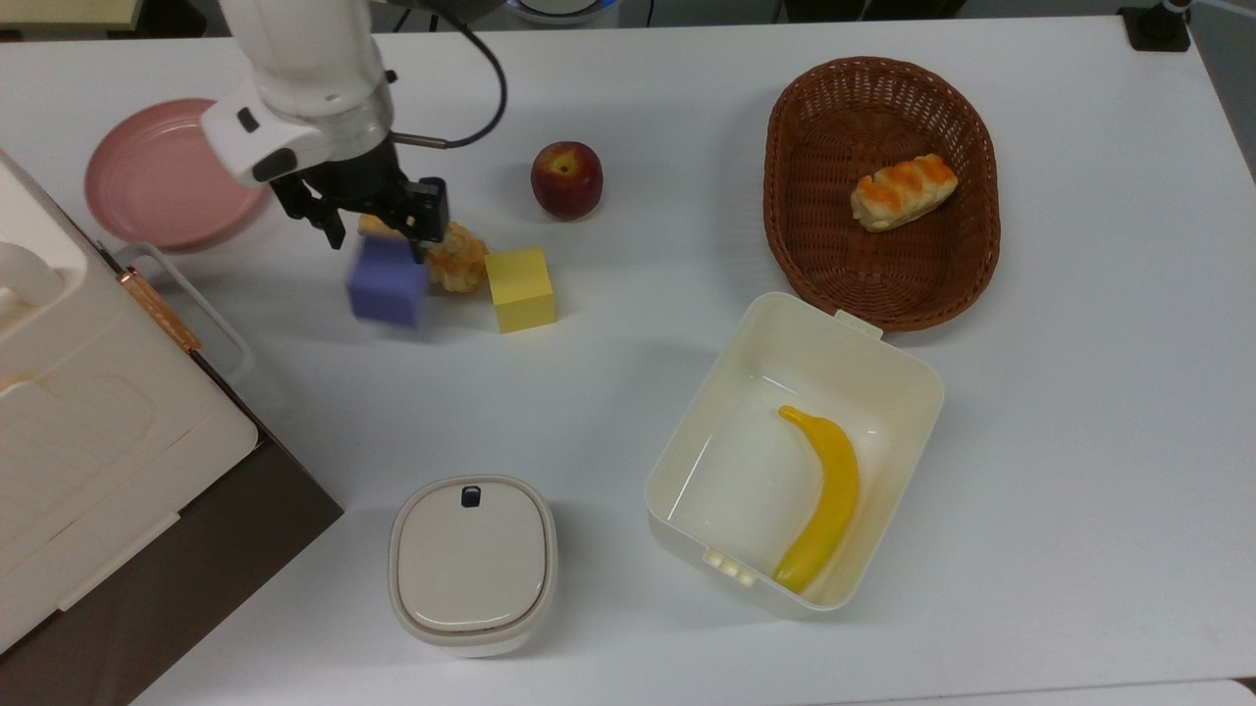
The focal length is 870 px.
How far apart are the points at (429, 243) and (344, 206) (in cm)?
8.4
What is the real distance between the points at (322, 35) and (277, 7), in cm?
3.1
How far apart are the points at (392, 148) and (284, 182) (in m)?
0.107
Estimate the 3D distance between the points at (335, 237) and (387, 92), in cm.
20.6
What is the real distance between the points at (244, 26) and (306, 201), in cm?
24.9
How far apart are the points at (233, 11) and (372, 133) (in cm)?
12.8
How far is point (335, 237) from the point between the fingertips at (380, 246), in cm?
4.0
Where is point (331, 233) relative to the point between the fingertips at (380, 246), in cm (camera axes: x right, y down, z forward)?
-3.6, -0.8, -2.7
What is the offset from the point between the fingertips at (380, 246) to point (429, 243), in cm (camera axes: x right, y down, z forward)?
4.9, -0.1, -1.6
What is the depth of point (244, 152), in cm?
59.2
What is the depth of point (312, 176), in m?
0.660
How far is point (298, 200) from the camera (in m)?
0.740
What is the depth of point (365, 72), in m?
0.584
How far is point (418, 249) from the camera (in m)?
0.776
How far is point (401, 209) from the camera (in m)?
0.743
